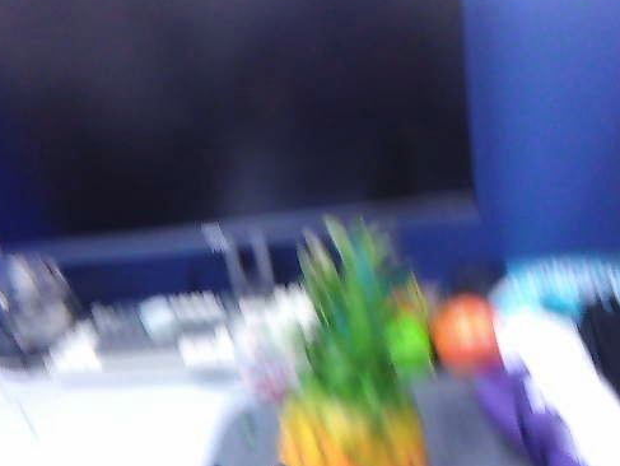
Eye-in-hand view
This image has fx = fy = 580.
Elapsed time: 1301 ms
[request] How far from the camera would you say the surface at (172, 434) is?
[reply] 60.9 centimetres
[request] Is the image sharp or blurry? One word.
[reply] Blurry
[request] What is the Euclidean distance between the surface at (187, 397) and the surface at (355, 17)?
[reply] 46.9 centimetres
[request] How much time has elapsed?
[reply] 1301 ms
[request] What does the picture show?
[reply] A blurry view of a cluttered pale surface with a pineapple-like object in front, a round orange object and other items beside it, and a large dark screen-like panel against a blue background.
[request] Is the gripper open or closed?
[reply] Can't tell; no gripper clearly visible
